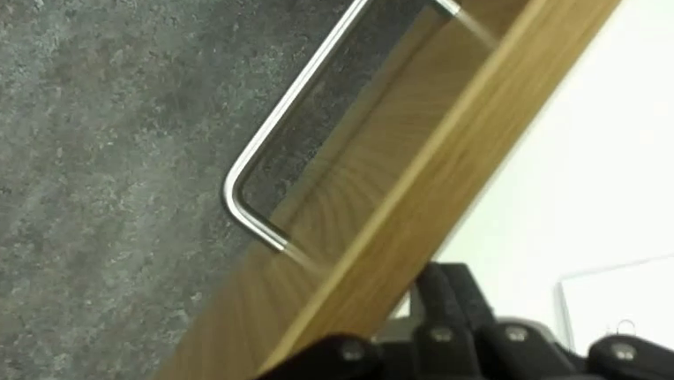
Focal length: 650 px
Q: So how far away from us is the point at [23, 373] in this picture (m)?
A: 0.991 m.
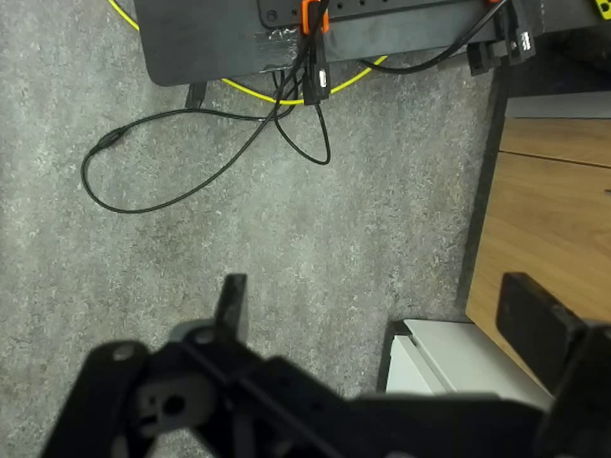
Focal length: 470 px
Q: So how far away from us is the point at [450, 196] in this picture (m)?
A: 1.398 m.
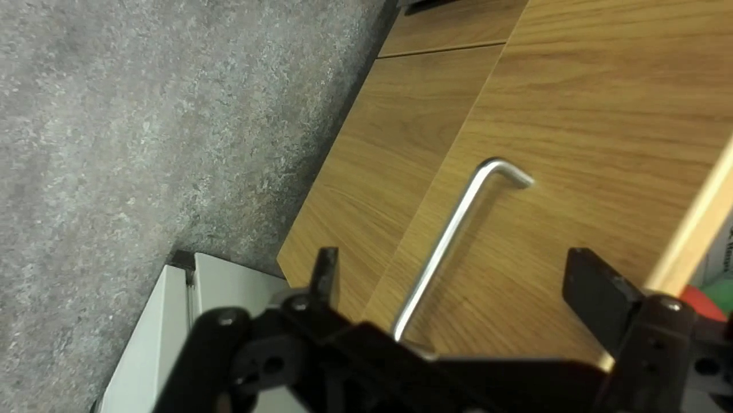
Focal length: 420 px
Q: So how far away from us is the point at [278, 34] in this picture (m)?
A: 0.878 m.
